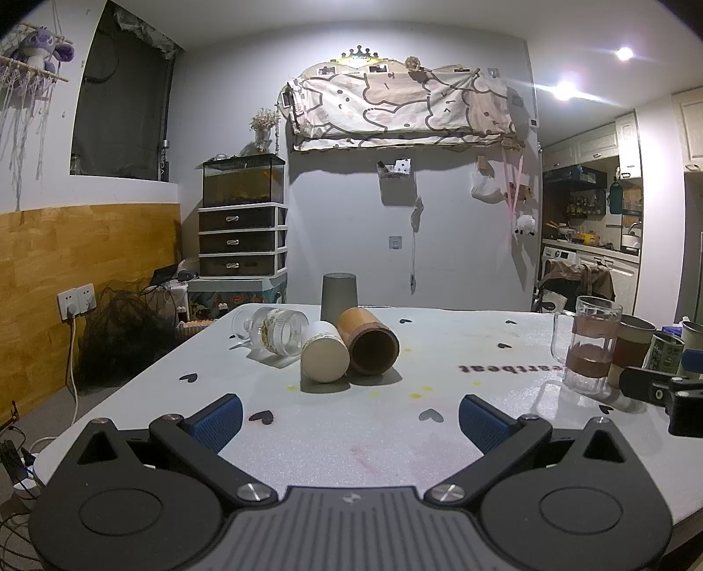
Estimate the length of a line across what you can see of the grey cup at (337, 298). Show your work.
Actual span ≈ 6.5 cm
Edge pixels: (321, 298), (357, 300)
Span in the image = √((357 - 321)² + (300 - 298)²) = 36 px
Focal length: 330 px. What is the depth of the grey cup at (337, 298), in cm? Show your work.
Depth = focal length · actual span / span in the image = 330 · 6.5 / 36 = 59.6 cm
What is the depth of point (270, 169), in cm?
110.1
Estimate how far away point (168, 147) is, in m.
1.230
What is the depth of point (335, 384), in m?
0.423
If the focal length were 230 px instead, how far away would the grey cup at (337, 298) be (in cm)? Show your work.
Depth = focal length · actual span / span in the image = 230 · 6.5 / 36 = 41.5 cm
